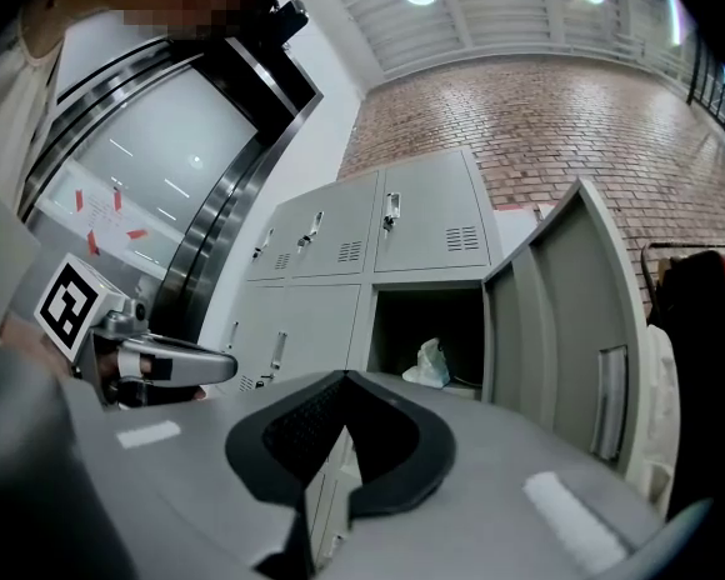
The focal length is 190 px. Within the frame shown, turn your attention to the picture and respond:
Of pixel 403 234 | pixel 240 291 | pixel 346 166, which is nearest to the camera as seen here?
pixel 403 234

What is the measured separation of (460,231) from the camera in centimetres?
39.8

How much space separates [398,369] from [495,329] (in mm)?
373

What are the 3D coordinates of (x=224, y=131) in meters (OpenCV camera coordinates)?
(-0.792, -0.907, 0.721)

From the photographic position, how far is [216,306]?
631 mm

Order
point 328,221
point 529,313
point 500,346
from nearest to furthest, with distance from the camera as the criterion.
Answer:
1. point 529,313
2. point 500,346
3. point 328,221

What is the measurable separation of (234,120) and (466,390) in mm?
1629

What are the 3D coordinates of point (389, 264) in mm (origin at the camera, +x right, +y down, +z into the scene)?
(65, -62, 451)

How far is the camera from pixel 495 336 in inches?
11.60

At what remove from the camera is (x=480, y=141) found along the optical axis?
960 millimetres

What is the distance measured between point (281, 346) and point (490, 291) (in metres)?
0.53

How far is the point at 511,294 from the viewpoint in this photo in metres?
0.26

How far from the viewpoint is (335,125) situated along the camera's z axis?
1389 mm

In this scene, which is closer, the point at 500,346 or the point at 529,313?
the point at 529,313

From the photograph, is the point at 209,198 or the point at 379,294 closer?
the point at 379,294

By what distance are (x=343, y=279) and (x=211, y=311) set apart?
55.9cm

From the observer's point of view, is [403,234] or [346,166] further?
[346,166]

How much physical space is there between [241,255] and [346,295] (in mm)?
573

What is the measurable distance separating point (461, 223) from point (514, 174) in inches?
34.61

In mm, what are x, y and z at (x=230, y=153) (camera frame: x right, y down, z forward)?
(-757, -785, 789)

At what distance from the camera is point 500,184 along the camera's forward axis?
814 millimetres

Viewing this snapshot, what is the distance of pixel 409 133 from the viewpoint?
127.7cm

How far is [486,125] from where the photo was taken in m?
0.98
